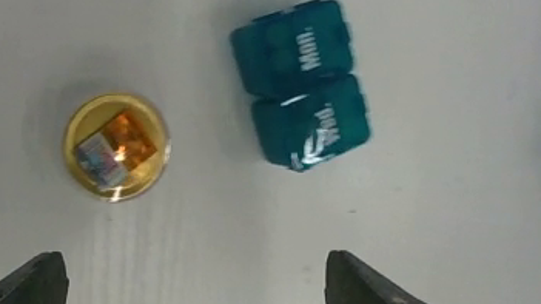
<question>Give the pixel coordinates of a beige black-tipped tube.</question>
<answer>No beige black-tipped tube visible.</answer>
